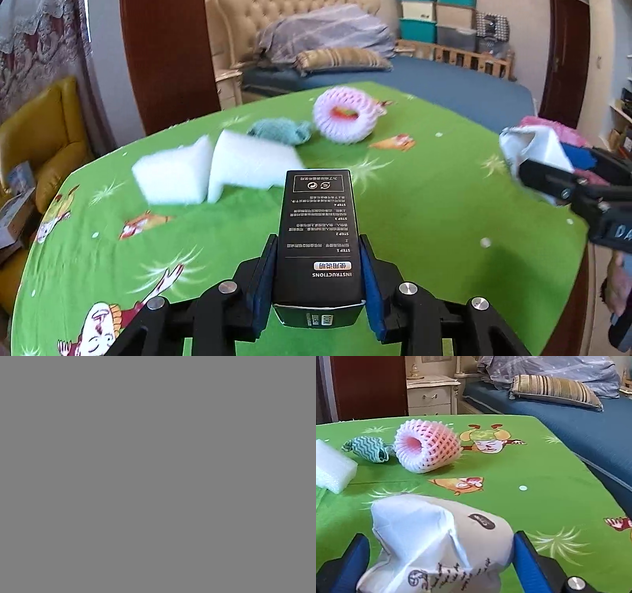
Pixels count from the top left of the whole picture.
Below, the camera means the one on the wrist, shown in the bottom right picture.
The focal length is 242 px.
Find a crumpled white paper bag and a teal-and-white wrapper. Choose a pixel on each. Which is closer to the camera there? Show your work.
Crumpled white paper bag: at (437, 562), depth ≈ 9.2 cm
Teal-and-white wrapper: at (366, 449), depth ≈ 36.7 cm
Compare the depths: 9.2 < 36.7
Closer to the camera: crumpled white paper bag
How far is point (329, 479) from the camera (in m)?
0.293
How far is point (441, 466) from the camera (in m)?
0.337
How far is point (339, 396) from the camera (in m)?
0.803
